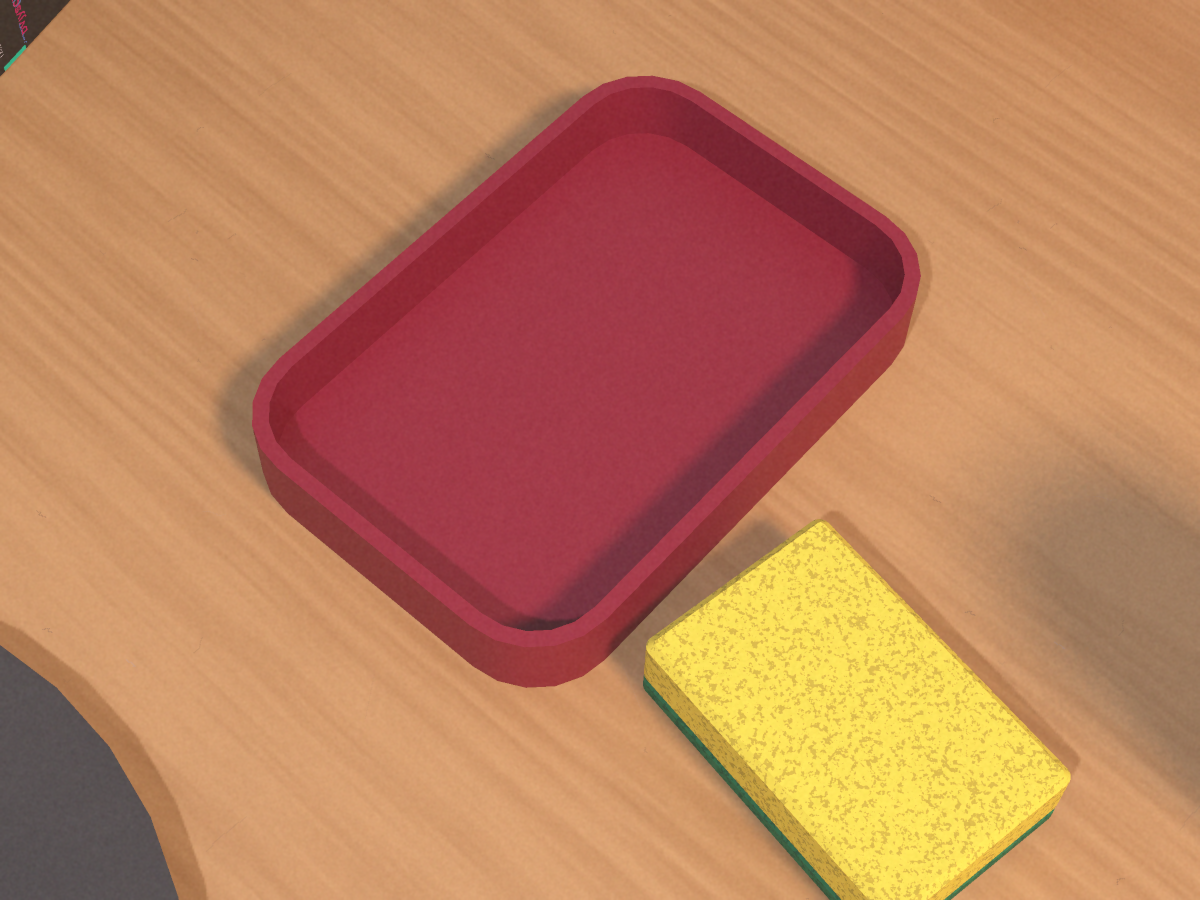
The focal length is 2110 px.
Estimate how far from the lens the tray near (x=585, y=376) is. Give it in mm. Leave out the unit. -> 578
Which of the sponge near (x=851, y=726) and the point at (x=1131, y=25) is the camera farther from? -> point at (x=1131, y=25)
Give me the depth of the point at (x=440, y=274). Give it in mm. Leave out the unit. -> 589
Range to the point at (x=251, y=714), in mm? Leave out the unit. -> 527
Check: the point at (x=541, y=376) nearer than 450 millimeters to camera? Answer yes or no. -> no
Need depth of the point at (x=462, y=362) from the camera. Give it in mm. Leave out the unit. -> 579
